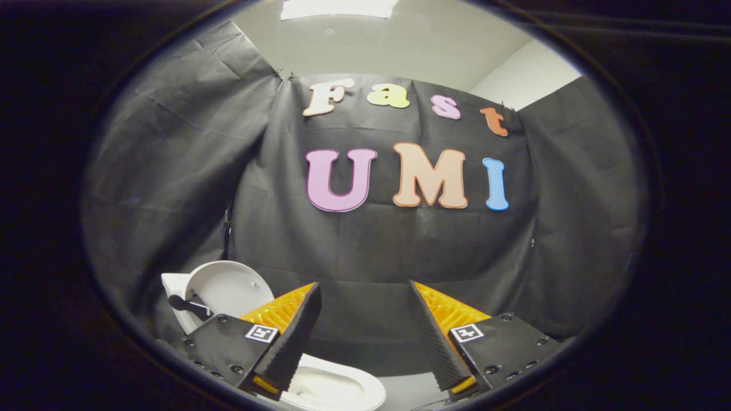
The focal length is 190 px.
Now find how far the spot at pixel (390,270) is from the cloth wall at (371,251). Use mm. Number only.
113
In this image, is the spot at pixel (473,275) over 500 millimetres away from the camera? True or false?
true
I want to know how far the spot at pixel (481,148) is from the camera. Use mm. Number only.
789
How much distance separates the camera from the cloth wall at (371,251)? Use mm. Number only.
700
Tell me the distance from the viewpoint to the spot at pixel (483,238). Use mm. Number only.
715
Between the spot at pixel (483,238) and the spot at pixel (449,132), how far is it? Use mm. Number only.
603
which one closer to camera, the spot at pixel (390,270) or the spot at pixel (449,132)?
spot at pixel (390,270)
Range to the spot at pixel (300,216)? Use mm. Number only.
717
